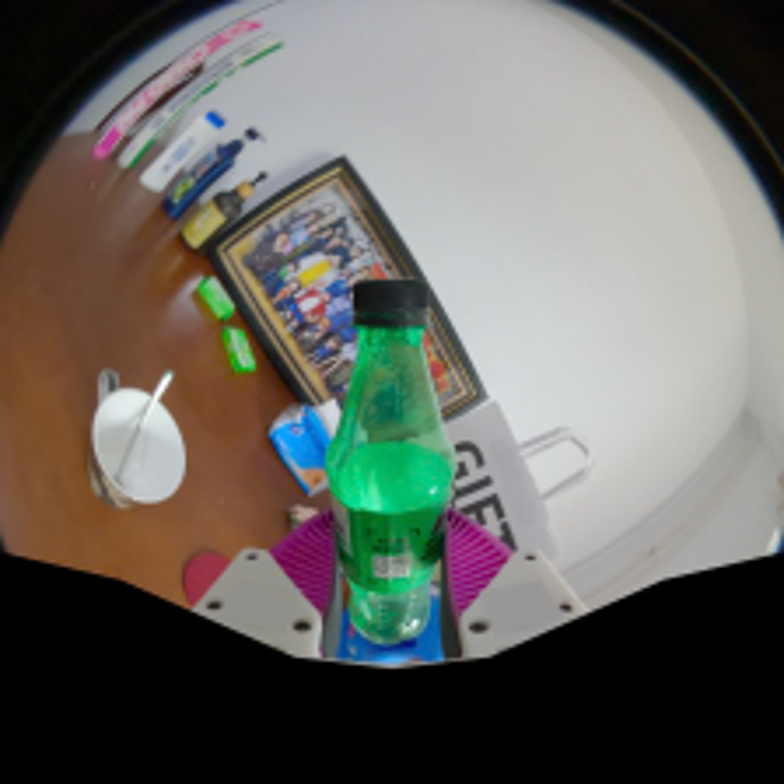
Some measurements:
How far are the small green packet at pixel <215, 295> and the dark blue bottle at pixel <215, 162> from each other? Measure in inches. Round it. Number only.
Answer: 11
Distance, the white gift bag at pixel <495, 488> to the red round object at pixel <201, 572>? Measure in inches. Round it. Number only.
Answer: 17
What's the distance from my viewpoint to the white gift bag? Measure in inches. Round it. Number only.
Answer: 18
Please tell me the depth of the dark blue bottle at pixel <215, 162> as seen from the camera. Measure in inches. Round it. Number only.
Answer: 15
